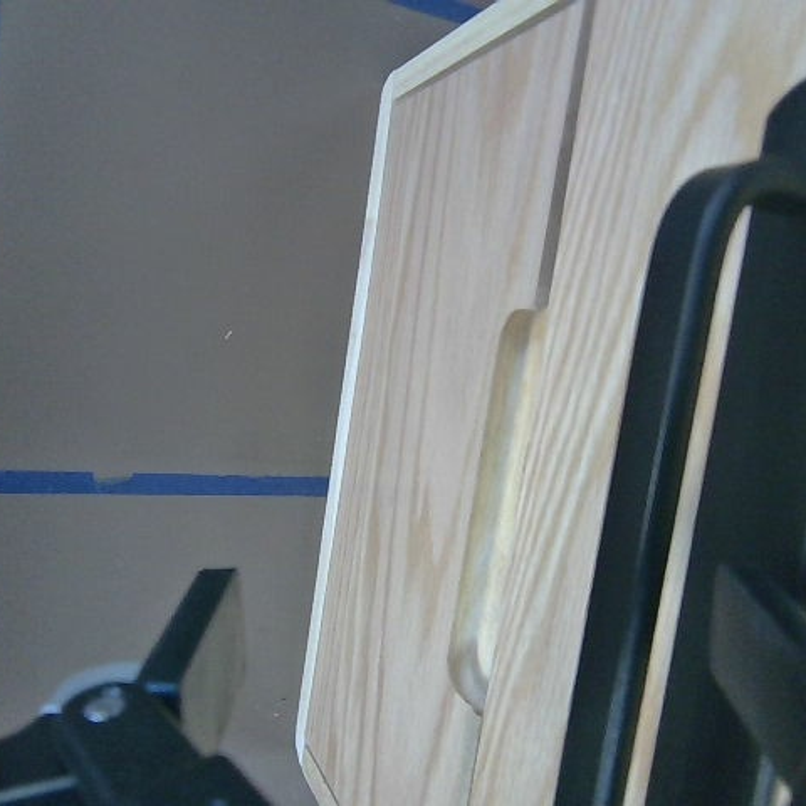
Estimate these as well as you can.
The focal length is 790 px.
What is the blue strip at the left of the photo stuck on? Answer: The grey-brown floor surface.
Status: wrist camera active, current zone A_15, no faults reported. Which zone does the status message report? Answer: A_15
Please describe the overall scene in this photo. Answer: The photo shows a piece of light wooden furniture with visible grain, a rounded recessed slot and a black bar along its right side. To its left is a plain grey-brown surface marked with blue tape. Dark gripper fingers are visible at the lower corners of the view.
In the end effector's frame, what displacement reaches the handle at (675, 486)? In centimeters, please. Answer: right 3.3; up 2.8; back 1.8
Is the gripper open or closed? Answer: It is open.
